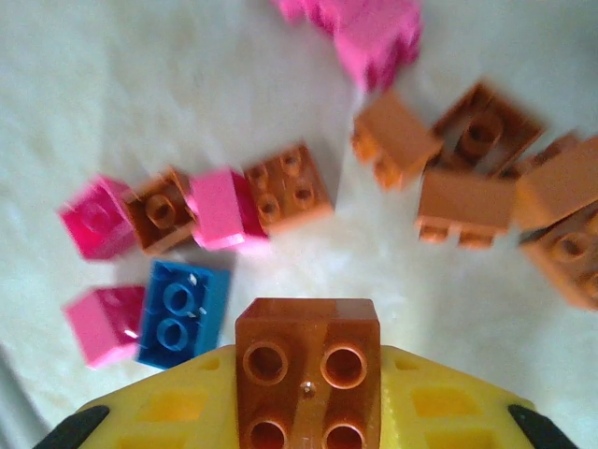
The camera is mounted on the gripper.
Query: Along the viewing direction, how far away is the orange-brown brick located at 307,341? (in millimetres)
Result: 71 millimetres.
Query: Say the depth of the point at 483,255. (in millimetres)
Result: 158 millimetres.
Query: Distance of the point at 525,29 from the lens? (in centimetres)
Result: 16.3 centimetres.
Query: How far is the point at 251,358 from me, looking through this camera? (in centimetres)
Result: 7.3 centimetres.
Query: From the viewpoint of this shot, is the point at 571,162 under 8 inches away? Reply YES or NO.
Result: YES.
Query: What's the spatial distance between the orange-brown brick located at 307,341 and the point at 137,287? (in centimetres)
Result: 14.7 centimetres.
